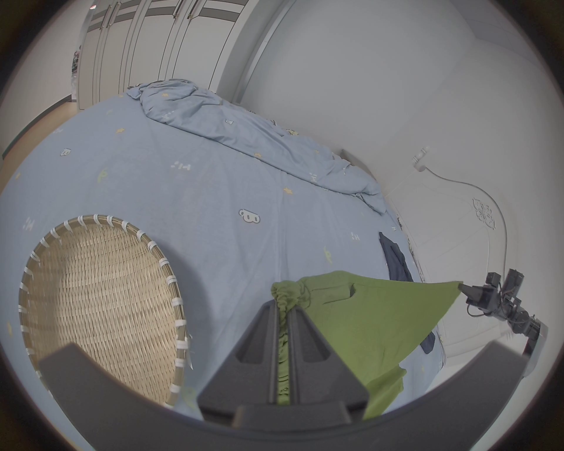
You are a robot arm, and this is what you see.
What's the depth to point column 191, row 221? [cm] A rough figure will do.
It's about 27 cm away.
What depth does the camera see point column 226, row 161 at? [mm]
Roughly 426 mm.
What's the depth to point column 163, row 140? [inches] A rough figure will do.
The depth is 14 in.
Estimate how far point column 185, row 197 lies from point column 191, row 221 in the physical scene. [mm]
roughly 64 mm
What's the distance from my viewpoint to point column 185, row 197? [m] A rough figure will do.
The camera is 0.29 m from point column 185, row 197.
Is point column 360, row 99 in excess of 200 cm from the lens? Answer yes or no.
No
